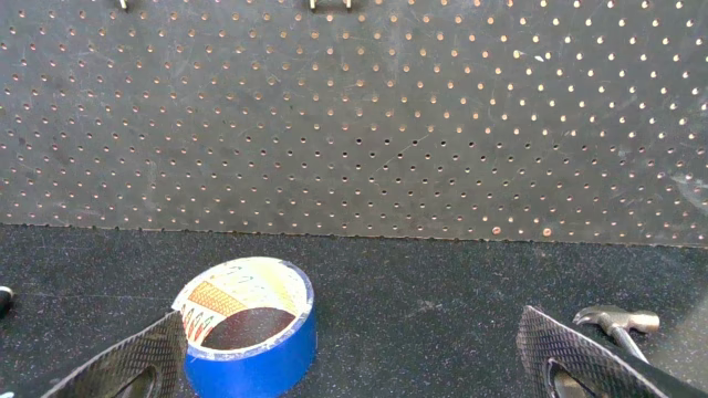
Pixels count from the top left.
Which of the tape roll at (x=246, y=325) and the spot at (x=654, y=163) is at the greater distance from the camera? Tell me briefly.

The spot at (x=654, y=163) is deeper.

Depth difference? the spot at (x=40, y=38) vs. the spot at (x=239, y=379). Measure in centimeters. Tell me briefly.

Roughly 9.7 cm.

Which is further into the scene, the spot at (x=632, y=257) or the spot at (x=565, y=29)? Tell me briefly.

Farther: the spot at (x=632, y=257)

What's the range from the camera to the spot at (x=365, y=158), in centimeters? Tell me briefly.

It's roughly 35.2 cm from the lens.

